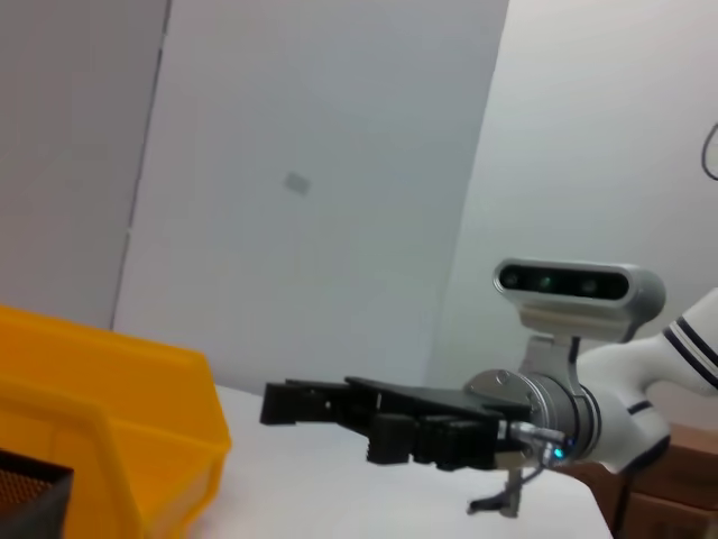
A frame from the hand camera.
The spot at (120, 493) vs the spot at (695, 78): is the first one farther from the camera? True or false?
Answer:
false
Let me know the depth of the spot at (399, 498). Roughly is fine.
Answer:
about 0.6 meters
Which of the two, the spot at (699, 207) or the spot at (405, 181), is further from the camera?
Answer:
the spot at (699, 207)
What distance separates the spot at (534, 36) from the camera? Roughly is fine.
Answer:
about 2.3 meters
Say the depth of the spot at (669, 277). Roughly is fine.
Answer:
about 2.3 meters
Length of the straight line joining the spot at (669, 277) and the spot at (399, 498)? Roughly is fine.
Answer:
about 2.0 meters
